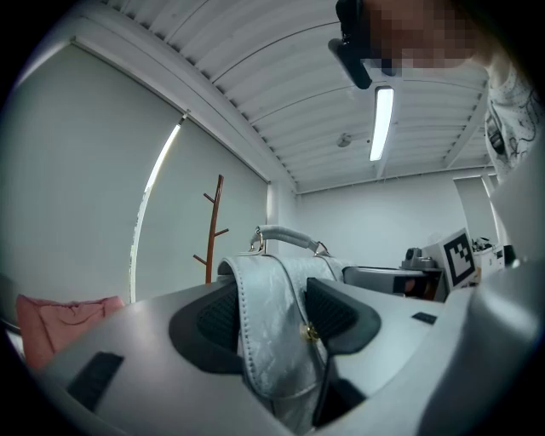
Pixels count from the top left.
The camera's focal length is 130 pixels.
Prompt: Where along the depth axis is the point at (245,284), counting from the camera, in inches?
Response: It's roughly 3 inches from the lens.

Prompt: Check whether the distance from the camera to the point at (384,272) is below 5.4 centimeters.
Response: No

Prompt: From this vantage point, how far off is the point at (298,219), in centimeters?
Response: The camera is 306 centimeters from the point at (298,219).

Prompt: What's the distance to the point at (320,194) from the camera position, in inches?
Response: I'd estimate 117 inches.

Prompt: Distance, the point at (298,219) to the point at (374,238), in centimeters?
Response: Approximately 172 centimeters.

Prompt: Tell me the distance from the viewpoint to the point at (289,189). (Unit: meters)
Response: Somewhere near 2.85 meters.

